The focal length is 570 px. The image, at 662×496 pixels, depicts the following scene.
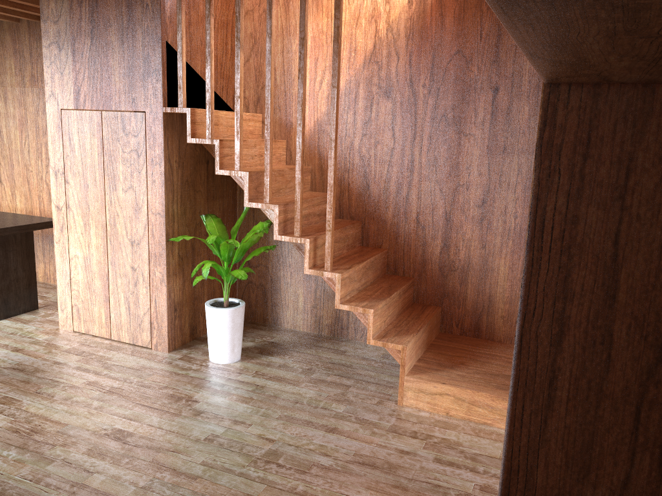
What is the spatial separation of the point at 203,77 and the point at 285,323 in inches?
77.3

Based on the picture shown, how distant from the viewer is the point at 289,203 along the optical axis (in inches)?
135

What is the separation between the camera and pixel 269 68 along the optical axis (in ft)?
10.5

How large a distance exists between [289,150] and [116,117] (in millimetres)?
1168

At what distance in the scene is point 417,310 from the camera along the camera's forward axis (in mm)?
3792

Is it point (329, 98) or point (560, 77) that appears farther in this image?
point (329, 98)

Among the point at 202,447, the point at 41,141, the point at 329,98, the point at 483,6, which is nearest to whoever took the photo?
the point at 202,447

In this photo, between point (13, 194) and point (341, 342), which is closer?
point (341, 342)

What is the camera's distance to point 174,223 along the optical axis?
3718 mm

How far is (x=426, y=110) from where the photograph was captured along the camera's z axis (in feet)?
12.1

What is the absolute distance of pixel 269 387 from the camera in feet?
11.1

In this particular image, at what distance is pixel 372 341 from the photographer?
3.21m

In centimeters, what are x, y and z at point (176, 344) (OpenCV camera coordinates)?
(-111, 63, 388)

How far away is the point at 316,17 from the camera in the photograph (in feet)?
12.7

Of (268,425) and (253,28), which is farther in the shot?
(253,28)

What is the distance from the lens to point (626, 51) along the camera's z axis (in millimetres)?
206

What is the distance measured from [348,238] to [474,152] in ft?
3.22

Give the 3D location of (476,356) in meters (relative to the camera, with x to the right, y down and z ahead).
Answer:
(0.84, 0.64, 3.51)

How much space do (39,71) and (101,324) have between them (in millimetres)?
2440

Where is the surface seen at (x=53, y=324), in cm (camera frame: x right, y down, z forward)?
(-213, 54, 426)

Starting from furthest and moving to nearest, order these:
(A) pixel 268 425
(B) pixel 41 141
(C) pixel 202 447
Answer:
(B) pixel 41 141
(A) pixel 268 425
(C) pixel 202 447

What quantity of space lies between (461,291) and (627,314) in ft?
11.6

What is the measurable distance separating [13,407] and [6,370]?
0.54 m
